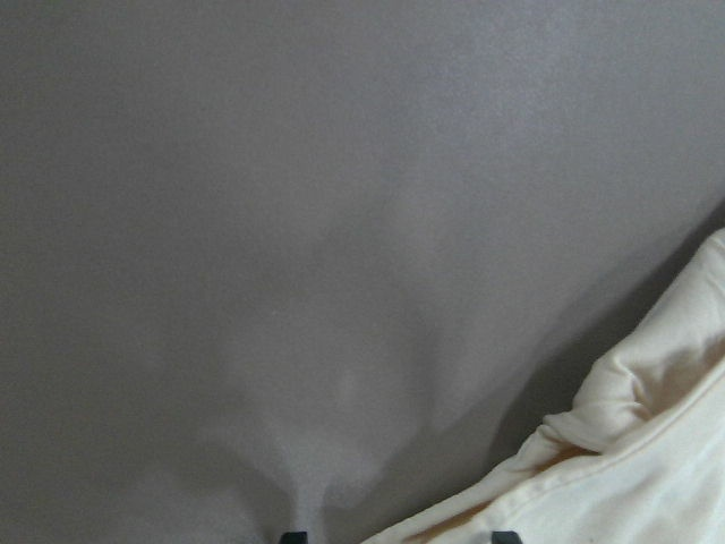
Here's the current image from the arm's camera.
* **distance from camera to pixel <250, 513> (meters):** 0.152
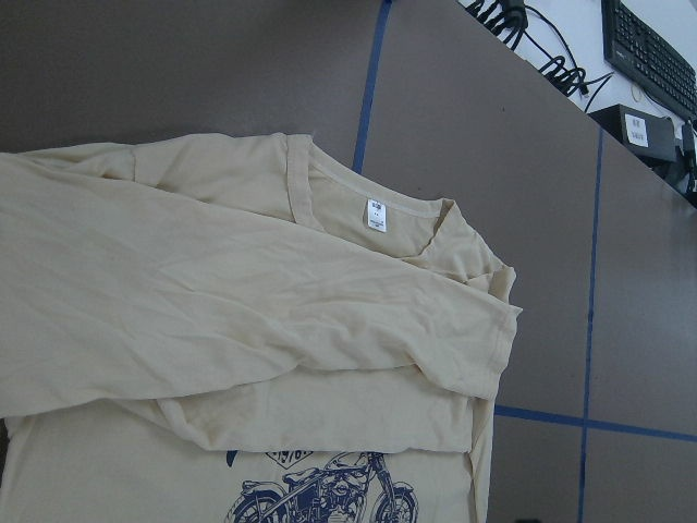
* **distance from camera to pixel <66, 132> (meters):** 0.291
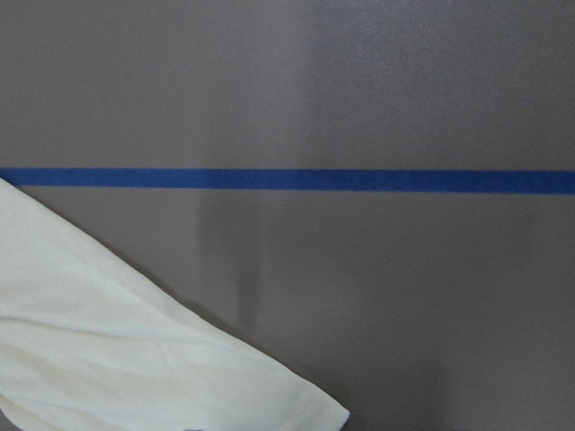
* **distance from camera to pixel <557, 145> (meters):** 0.177
